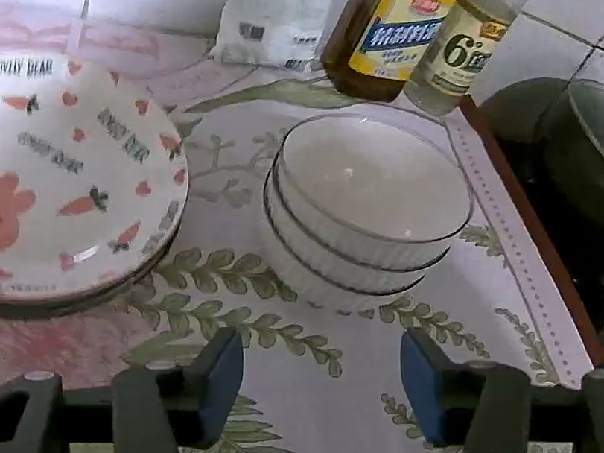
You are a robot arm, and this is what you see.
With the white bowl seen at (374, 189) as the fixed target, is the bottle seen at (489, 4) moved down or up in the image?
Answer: down
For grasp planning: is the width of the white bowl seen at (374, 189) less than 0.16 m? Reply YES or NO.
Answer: YES
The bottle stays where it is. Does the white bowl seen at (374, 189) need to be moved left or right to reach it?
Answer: right
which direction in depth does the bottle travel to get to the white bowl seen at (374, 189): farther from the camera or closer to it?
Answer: closer
